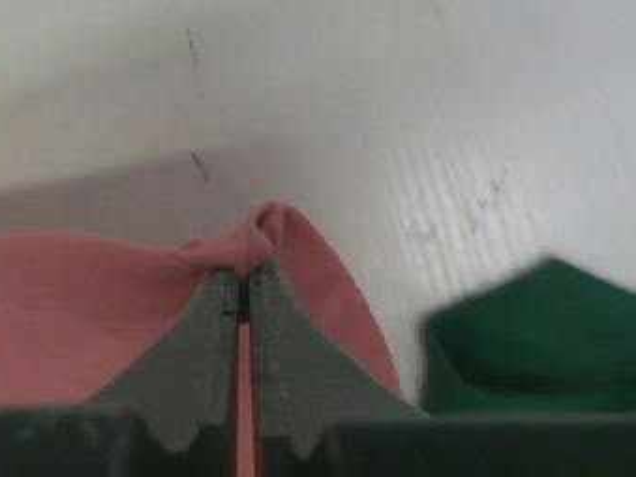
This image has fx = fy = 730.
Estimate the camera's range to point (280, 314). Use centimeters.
11 cm
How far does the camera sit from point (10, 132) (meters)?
0.26 m
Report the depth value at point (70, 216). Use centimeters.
26 cm
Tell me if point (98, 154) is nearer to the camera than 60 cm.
Yep
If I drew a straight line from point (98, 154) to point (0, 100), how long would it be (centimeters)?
4 cm
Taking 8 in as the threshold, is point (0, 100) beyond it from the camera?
Yep
